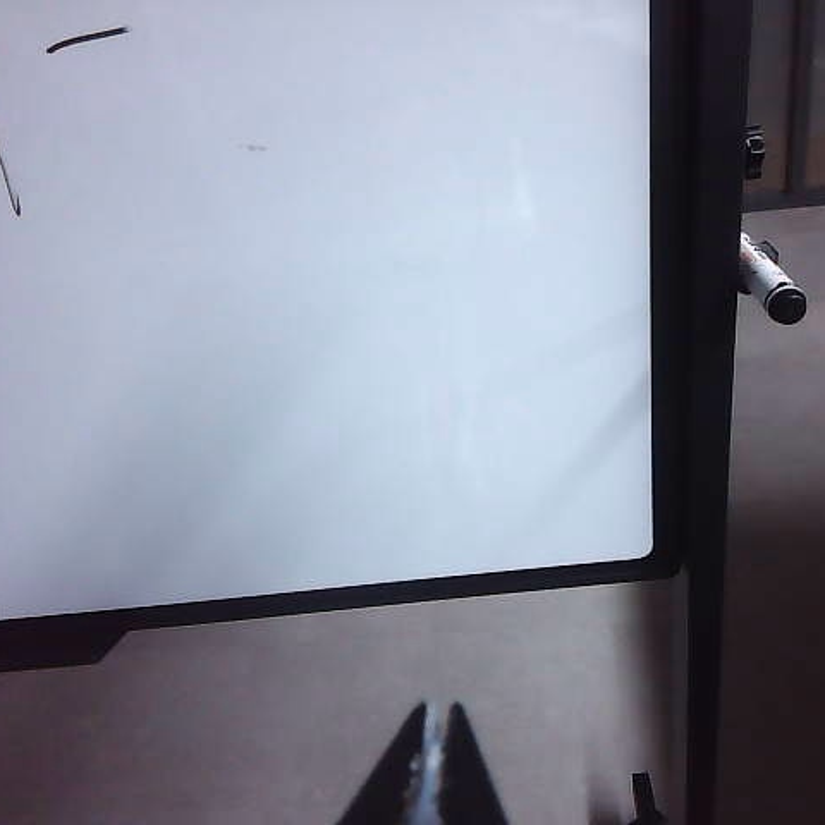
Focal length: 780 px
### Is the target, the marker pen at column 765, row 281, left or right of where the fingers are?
Right

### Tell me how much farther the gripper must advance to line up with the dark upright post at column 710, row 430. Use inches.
11 inches

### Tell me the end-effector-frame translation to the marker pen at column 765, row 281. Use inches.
Right 4 inches, down 2 inches and forward 10 inches

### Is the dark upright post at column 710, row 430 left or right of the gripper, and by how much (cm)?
Right 10 centimetres

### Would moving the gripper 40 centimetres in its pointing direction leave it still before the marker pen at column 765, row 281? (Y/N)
N

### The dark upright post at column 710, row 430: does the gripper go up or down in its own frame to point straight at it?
Down

